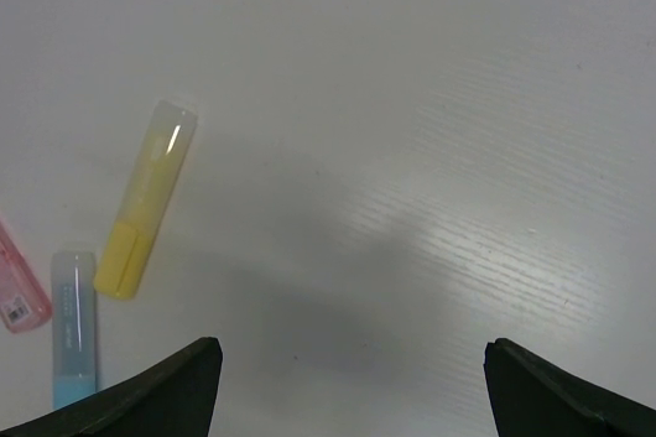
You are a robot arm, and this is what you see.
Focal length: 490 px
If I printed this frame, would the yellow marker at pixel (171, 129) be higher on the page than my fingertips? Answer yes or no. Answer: Yes.
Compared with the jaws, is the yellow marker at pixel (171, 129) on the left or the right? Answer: Left for the yellow marker at pixel (171, 129).
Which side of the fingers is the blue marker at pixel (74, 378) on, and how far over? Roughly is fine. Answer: Around 16cm to the left.
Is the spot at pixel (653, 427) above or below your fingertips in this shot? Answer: The spot at pixel (653, 427) appears below the fingertips in the shot.
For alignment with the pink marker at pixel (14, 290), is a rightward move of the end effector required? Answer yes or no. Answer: no
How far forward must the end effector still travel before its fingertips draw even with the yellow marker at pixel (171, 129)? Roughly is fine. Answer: I'd say 17cm.
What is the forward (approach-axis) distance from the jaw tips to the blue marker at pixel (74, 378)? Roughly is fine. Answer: About 6cm along the axis.
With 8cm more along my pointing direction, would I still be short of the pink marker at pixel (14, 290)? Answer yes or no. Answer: yes
